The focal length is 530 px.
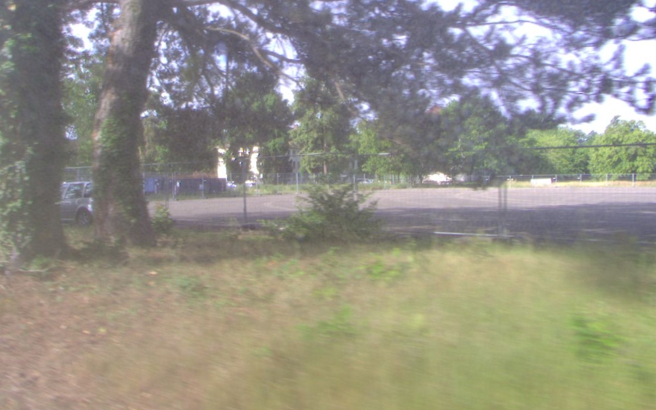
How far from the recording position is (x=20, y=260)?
611 cm

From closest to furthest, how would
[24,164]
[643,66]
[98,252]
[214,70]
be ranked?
[24,164] < [98,252] < [643,66] < [214,70]

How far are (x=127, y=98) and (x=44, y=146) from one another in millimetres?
2641

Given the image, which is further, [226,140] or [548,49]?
[226,140]

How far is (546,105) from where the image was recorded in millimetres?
9153

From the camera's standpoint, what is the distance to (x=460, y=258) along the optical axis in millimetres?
7713

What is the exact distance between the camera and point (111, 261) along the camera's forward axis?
260 inches

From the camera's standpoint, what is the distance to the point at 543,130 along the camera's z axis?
1001 centimetres

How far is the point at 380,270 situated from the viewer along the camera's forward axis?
621 cm

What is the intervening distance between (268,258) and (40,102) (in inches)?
141

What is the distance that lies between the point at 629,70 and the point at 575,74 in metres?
0.70

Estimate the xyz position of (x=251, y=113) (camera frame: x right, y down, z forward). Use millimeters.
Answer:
(-2021, -2301, 13797)

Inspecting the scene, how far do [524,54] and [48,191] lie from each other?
23.3ft

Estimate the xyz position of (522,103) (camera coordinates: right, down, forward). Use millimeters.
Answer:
(3320, -1683, 9472)

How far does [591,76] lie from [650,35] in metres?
1.42

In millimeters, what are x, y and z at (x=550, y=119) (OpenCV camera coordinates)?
(3754, -1410, 9396)

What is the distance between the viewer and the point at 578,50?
316 inches

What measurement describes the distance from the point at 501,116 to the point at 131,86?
6172mm

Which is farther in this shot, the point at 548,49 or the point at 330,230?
the point at 330,230

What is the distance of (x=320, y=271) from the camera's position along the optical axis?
6.06 m

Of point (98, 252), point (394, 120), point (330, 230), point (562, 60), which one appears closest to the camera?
point (98, 252)

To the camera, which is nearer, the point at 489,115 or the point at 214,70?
the point at 489,115

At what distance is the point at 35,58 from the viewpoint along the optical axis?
20.0 feet
